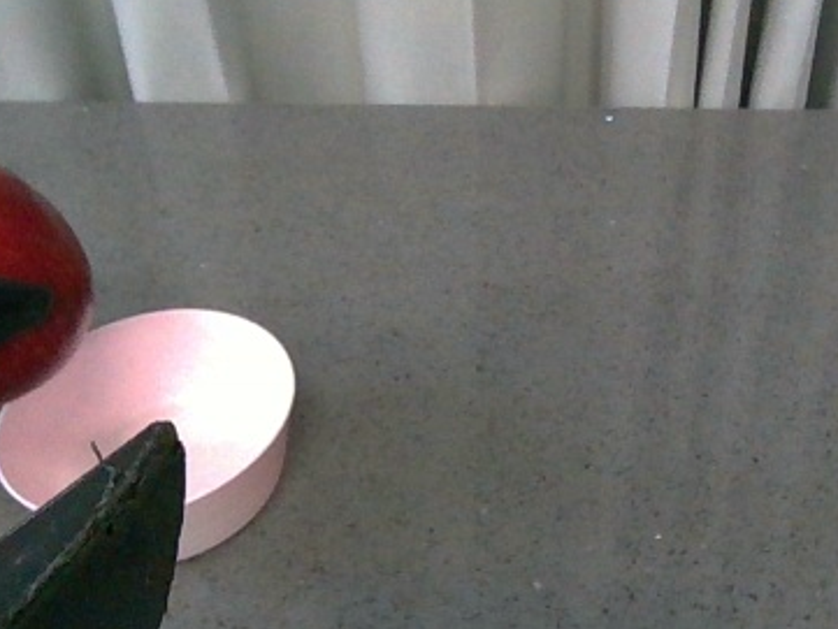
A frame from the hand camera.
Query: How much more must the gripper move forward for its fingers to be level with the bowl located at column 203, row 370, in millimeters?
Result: around 258 millimeters
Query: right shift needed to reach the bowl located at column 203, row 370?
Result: nope
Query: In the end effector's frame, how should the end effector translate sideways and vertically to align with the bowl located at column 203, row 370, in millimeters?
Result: left: 140 millimeters / down: 192 millimeters
